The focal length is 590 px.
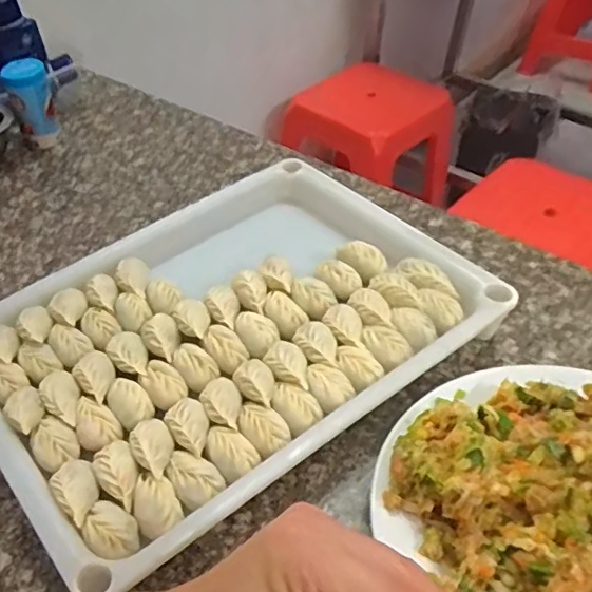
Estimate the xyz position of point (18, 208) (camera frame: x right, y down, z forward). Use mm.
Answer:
(-309, -98, 629)

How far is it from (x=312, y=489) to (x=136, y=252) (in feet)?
0.84

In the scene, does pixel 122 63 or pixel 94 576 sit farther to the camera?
pixel 122 63

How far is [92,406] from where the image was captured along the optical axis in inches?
15.47

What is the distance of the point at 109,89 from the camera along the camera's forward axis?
2.645ft

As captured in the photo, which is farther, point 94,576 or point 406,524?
point 406,524

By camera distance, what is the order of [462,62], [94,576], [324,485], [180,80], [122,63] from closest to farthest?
[94,576]
[324,485]
[122,63]
[180,80]
[462,62]

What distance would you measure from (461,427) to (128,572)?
214mm

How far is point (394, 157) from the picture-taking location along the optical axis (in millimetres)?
1325

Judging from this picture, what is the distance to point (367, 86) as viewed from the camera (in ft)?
4.54

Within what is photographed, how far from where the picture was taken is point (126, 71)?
1.13 metres

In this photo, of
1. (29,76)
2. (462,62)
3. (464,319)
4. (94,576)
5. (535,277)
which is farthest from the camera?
(462,62)

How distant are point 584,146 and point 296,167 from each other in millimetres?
1900

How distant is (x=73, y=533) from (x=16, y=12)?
0.70 m

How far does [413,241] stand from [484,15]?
1.80 meters

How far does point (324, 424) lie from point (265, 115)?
1273 millimetres

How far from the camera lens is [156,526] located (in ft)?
1.10

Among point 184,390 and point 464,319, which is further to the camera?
point 464,319

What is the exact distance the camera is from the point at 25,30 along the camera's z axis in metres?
0.76

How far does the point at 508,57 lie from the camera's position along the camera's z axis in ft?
8.03

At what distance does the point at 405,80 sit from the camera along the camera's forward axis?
1415 mm

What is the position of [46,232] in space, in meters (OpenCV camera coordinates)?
(-0.264, -0.067, 0.600)

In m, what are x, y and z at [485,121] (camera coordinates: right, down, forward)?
(0.516, -0.477, 1.814)
